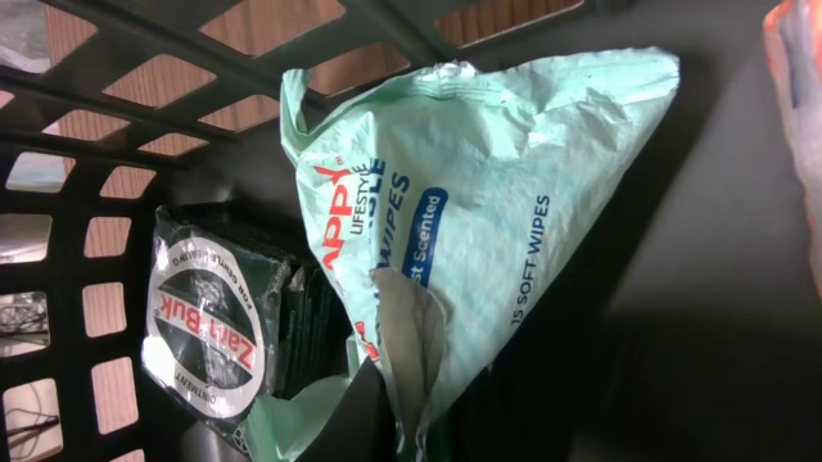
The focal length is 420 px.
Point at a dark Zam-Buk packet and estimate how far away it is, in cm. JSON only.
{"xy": [221, 270], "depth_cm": 12.1}
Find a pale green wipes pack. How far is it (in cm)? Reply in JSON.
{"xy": [460, 167], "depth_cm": 8.1}
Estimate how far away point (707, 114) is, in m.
0.080
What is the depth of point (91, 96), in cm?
9.4
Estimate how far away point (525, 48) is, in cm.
8.7
